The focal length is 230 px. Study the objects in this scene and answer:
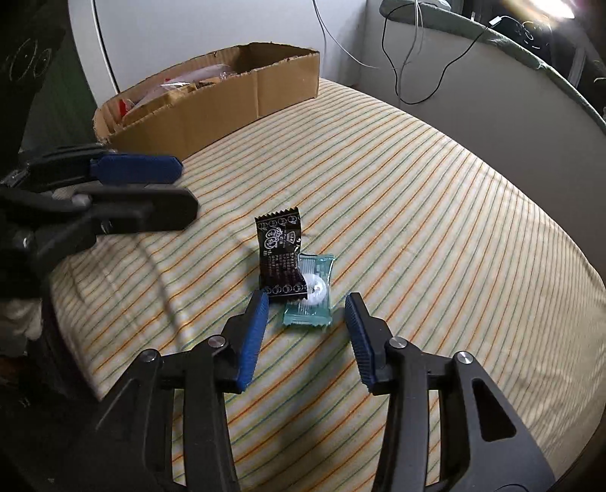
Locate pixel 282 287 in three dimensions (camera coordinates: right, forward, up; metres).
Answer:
(-0.011, 0.119, -0.025)

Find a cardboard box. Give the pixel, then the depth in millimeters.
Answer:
(212, 110), 175 millimeters

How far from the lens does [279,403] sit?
0.310 feet

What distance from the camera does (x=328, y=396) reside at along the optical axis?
0.10 metres

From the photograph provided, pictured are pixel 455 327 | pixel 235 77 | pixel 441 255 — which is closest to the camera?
pixel 455 327

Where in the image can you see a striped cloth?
(416, 189)

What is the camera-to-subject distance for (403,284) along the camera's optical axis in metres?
0.13

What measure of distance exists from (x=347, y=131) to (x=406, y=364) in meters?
0.21

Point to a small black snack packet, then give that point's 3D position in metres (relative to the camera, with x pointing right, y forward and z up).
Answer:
(281, 257), at (-0.012, 0.123, -0.010)

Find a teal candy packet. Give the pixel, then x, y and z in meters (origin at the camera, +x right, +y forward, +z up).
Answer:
(312, 298), at (0.004, 0.121, -0.031)

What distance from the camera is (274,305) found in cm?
12.3

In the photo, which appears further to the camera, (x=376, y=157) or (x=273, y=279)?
(x=376, y=157)

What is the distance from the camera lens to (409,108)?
52.2cm

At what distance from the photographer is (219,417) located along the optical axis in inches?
1.75

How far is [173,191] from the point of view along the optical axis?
77 millimetres

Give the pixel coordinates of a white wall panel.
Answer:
(189,34)

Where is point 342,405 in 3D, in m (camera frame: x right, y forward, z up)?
(0.019, 0.094, -0.083)

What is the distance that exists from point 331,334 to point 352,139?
176 mm

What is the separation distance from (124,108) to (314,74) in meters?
0.25

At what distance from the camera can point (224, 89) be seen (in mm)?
167

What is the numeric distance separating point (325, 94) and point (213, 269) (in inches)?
10.36

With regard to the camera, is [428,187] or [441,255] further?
[428,187]
